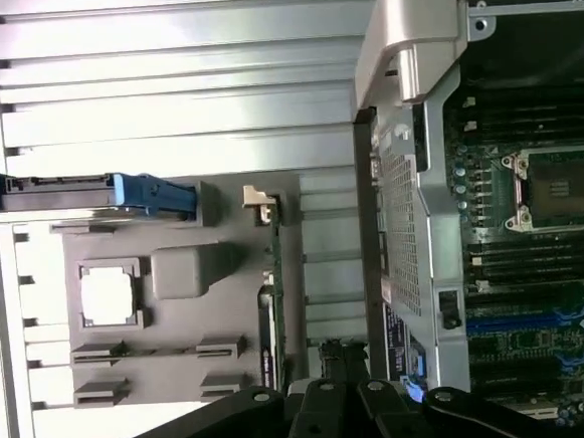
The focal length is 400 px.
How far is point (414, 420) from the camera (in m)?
0.09
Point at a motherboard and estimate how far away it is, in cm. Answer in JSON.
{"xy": [546, 160], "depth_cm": 35.1}
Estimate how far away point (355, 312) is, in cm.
37.2
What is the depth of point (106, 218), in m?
0.24
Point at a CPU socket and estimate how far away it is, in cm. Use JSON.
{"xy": [559, 181], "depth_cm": 35.1}
